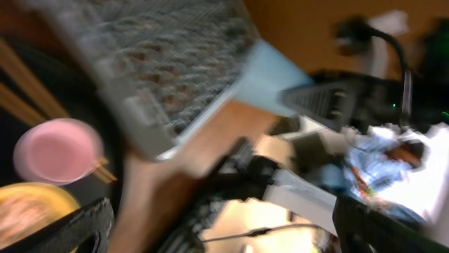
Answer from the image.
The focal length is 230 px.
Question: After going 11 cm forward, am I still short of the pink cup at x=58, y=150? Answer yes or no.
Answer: Yes

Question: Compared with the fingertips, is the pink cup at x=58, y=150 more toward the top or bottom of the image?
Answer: Top

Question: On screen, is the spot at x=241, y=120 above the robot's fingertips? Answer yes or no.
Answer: Yes

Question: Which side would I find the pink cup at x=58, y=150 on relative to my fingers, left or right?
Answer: left

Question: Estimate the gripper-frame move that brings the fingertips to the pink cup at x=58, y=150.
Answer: 21.0 cm left, 7.9 cm down and 17.2 cm forward

